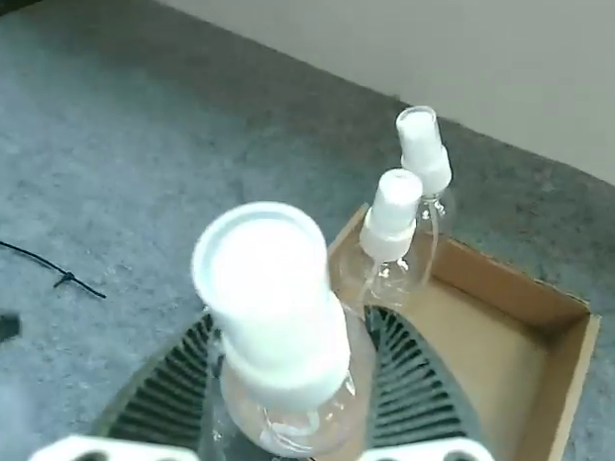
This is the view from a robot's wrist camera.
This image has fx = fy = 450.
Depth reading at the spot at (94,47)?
0.484 metres.
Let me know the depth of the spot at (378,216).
0.182 metres.
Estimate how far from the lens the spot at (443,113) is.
0.416 metres.
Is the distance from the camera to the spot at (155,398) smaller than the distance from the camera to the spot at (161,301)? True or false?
True.
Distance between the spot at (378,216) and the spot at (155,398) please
0.118 metres.
